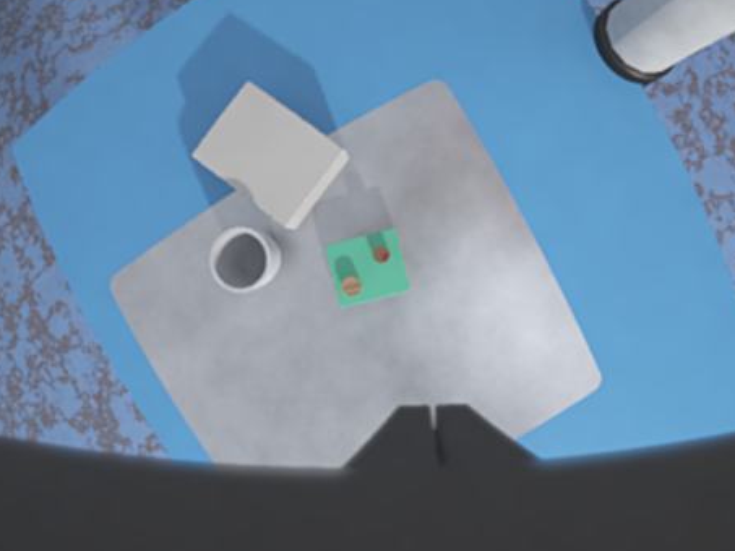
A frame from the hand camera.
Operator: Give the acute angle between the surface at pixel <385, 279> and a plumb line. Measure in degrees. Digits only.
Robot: 90
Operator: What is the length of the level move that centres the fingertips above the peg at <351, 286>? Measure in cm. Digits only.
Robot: 3.6
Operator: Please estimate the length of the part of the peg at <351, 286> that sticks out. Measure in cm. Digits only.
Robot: 0.9
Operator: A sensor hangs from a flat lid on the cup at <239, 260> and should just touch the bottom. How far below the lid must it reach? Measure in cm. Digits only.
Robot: 5.8
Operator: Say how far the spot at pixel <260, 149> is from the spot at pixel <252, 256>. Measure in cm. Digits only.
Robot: 9.6
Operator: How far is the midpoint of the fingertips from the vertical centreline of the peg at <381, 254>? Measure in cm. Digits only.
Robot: 2.8
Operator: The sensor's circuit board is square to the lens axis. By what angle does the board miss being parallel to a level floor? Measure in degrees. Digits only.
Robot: 4
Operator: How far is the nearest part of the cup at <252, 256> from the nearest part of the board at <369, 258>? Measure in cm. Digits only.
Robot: 3.8
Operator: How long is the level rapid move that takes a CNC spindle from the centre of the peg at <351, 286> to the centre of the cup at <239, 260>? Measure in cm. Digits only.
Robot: 8.6
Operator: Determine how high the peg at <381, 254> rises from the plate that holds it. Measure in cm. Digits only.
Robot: 1.4
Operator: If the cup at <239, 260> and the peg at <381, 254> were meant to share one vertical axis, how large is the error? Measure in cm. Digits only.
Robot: 10.7
